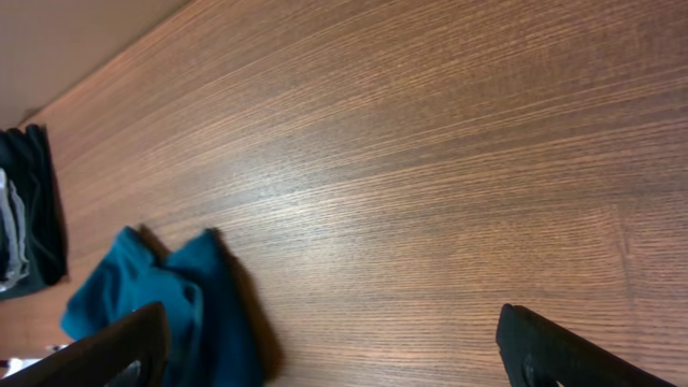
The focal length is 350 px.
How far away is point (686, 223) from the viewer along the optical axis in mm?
192

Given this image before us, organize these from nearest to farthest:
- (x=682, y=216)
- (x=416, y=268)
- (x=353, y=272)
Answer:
(x=682, y=216) → (x=416, y=268) → (x=353, y=272)

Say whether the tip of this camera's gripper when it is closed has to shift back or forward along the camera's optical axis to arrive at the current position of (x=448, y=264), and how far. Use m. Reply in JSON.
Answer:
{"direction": "forward", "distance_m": 0.158}

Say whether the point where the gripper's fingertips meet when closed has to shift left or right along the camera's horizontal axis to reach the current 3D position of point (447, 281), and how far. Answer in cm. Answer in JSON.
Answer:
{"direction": "right", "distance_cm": 7.8}

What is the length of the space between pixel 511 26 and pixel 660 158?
0.119 metres

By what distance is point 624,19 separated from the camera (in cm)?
20.2

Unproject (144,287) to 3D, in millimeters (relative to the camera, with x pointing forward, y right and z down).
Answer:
(387, -219, 106)

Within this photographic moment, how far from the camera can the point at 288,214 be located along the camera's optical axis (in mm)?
320

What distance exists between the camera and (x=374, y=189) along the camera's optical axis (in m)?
0.279

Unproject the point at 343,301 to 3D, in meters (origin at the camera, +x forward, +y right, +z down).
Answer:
(0.295, 0.002, 0.092)

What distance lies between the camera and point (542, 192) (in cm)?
22.4

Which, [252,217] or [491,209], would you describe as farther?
[252,217]

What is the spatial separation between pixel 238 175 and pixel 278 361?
18.4 centimetres

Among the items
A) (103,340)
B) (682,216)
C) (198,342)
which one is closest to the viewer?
(103,340)

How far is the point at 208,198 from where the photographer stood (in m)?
0.370

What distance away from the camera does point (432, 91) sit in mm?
256

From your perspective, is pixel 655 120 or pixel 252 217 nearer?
pixel 655 120

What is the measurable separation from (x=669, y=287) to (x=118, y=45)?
57.2 cm

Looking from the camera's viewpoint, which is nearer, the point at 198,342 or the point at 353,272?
the point at 353,272

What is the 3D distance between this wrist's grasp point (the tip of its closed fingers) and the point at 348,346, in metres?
0.220

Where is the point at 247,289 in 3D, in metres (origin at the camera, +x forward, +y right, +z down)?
(0.346, -0.092, 0.097)

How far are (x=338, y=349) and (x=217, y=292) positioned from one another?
132 mm

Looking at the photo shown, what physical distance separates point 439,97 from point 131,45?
391mm

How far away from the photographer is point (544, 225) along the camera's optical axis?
224 mm

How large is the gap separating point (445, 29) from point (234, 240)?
267 mm

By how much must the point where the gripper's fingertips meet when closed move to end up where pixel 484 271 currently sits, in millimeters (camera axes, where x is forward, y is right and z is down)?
(147, 100, 20)

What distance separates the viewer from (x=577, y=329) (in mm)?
216
